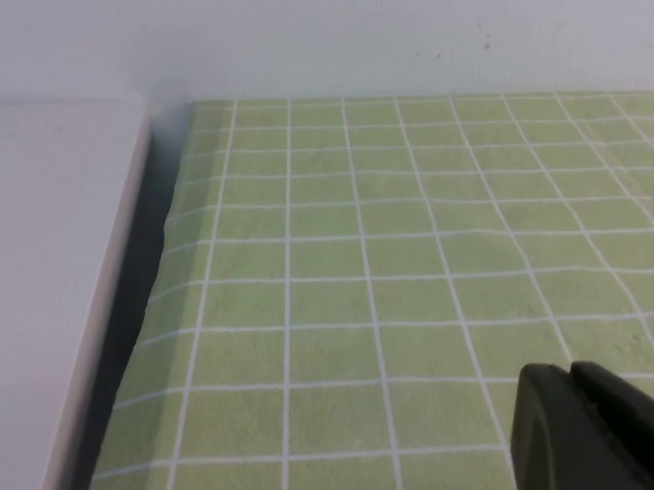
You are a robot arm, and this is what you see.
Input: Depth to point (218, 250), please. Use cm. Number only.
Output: 40.3
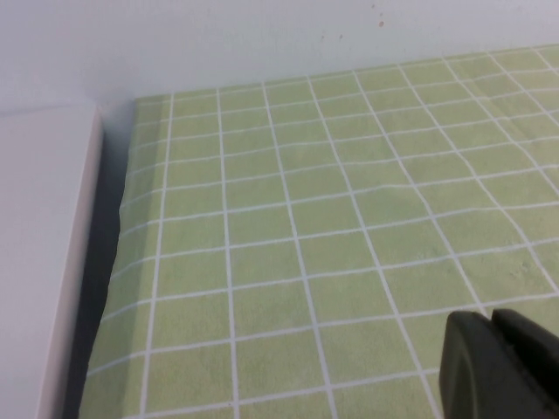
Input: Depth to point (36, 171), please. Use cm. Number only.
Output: 48.1
